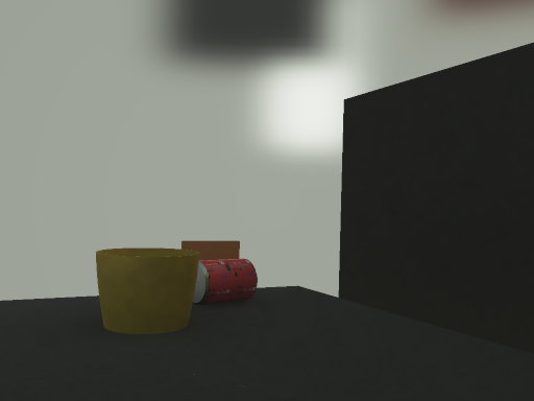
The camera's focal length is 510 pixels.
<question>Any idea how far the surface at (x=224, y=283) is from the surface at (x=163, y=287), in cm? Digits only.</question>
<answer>21</answer>
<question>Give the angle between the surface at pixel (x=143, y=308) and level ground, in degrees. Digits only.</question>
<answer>81</answer>
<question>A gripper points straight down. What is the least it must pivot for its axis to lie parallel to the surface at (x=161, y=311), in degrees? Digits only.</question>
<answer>10</answer>
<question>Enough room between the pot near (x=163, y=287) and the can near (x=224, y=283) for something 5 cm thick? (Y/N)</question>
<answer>Y</answer>
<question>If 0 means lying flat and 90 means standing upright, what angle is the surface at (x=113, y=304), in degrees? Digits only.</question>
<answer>81</answer>
